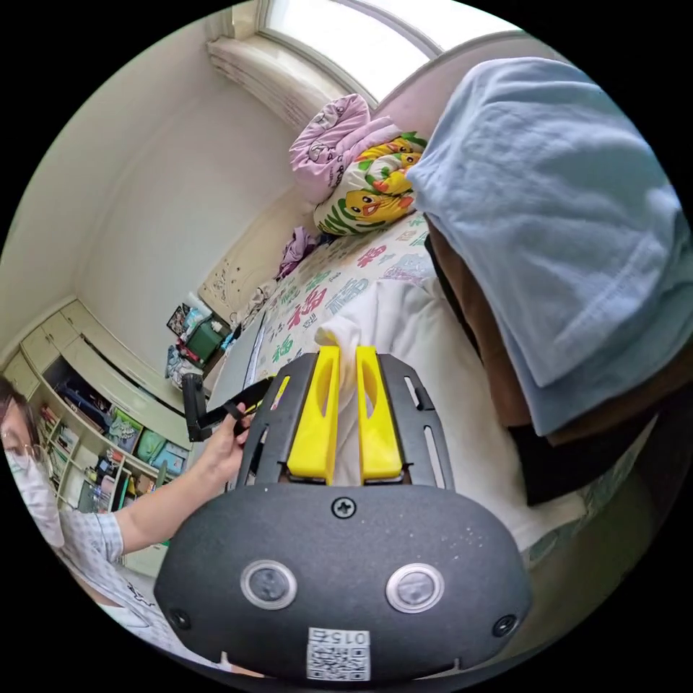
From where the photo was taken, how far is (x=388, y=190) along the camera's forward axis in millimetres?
684

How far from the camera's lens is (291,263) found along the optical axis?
1814mm

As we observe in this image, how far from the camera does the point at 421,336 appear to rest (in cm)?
31.4

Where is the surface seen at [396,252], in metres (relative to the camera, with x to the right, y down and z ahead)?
(0.153, -0.317, 0.602)

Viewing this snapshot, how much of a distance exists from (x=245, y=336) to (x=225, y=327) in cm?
100.8

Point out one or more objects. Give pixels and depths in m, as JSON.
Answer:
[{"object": "beige cloth", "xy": [433, 375], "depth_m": 0.261}]

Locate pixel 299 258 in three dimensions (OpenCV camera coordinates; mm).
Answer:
(-456, -859, 1763)

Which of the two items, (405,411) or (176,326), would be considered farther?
(176,326)

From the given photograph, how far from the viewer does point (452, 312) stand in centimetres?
29.3

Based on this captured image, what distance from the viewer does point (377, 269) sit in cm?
60.6

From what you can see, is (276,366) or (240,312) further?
(240,312)

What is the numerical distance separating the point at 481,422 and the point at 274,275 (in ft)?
7.467

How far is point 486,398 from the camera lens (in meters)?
0.199

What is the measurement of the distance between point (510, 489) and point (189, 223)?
9.519ft

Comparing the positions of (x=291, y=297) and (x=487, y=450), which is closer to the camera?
(x=487, y=450)

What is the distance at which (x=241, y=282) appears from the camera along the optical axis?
202.2 cm

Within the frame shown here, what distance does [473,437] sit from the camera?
186mm

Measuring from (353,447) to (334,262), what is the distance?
0.979 metres
